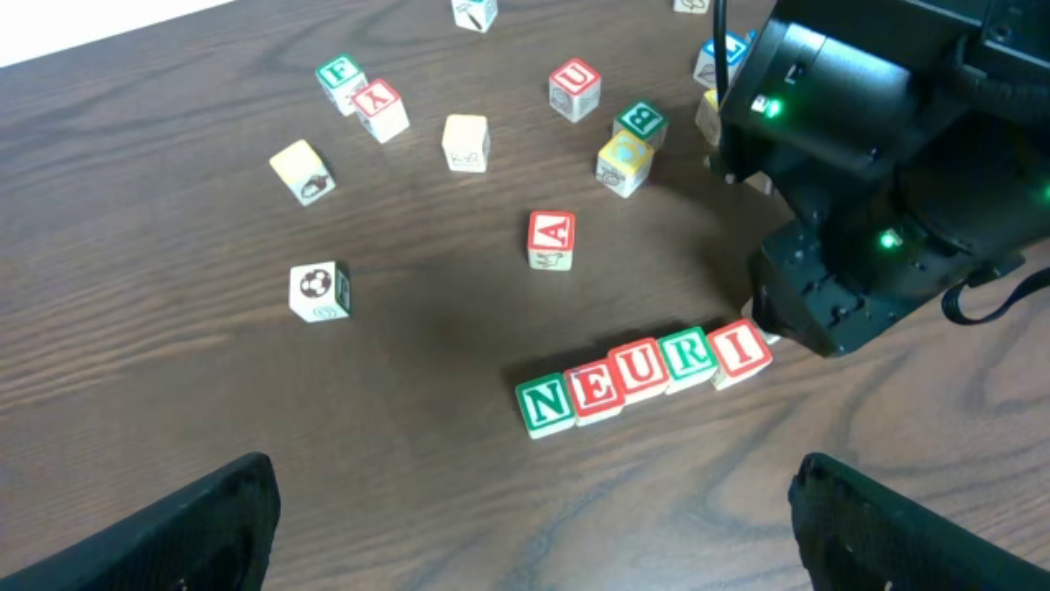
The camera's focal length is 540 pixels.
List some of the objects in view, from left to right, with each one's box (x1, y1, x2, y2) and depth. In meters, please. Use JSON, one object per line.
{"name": "white soccer ball block", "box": [269, 140, 336, 207], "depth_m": 0.390}
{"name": "white soccer ball block", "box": [289, 261, 353, 323], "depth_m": 0.347}
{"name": "white soccer ball block", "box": [315, 54, 368, 117], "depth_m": 0.421}
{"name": "white soccer ball block", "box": [351, 79, 410, 143], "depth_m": 0.408}
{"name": "white soccer ball block", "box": [441, 115, 491, 172], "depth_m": 0.393}
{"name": "green letter block", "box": [515, 374, 576, 438], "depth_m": 0.313}
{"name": "white soccer ball block", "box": [527, 212, 576, 271], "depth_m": 0.355}
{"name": "white soccer ball block", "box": [550, 57, 600, 123], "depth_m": 0.407}
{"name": "red letter block", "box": [564, 360, 625, 427], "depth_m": 0.315}
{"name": "white soccer ball block", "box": [596, 130, 655, 199], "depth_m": 0.378}
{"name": "red letter block", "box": [609, 338, 671, 404], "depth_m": 0.320}
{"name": "green letter block", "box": [614, 100, 669, 149], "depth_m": 0.390}
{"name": "green letter block", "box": [660, 327, 719, 394], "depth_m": 0.322}
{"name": "white soccer ball block", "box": [694, 33, 750, 89], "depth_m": 0.414}

